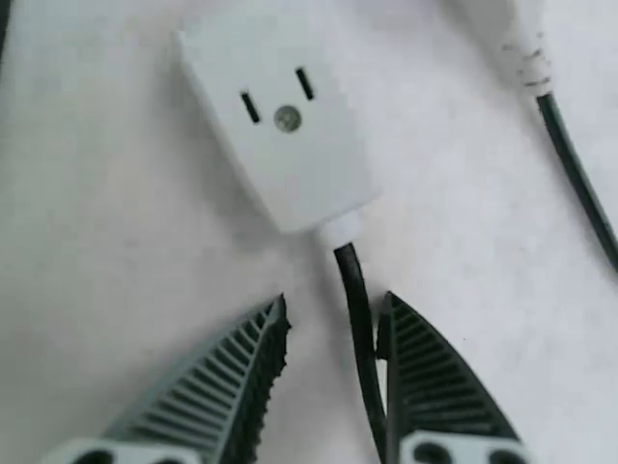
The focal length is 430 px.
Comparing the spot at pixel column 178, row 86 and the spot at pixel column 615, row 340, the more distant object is the spot at pixel column 615, row 340.
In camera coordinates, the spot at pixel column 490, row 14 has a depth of 102 mm.
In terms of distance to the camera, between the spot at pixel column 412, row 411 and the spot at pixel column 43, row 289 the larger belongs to the spot at pixel column 43, row 289.
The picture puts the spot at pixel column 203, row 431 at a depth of 82 mm.
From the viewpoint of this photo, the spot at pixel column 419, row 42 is 103 mm away.
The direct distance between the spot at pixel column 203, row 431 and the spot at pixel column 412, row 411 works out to 40 mm.
